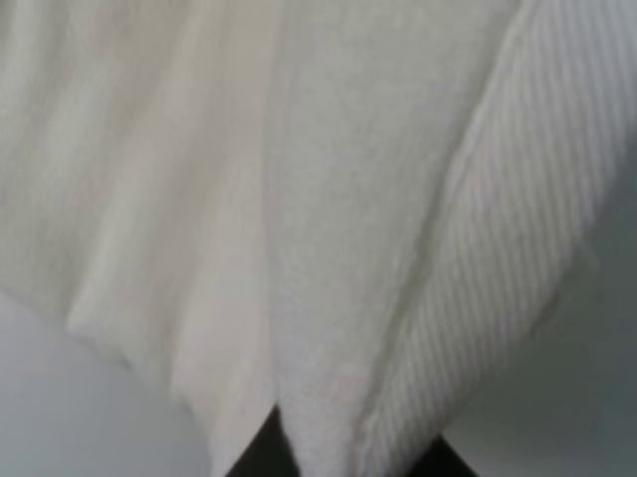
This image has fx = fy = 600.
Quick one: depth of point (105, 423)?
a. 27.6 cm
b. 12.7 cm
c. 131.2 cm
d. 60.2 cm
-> a.
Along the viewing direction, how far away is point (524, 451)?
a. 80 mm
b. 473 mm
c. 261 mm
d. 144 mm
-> c.
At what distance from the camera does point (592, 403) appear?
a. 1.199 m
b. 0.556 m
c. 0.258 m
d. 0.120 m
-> c.
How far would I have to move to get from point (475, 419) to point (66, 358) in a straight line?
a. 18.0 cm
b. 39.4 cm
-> a.
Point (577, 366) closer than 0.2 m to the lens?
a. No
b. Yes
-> a.
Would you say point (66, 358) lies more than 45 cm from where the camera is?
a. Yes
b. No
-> b.
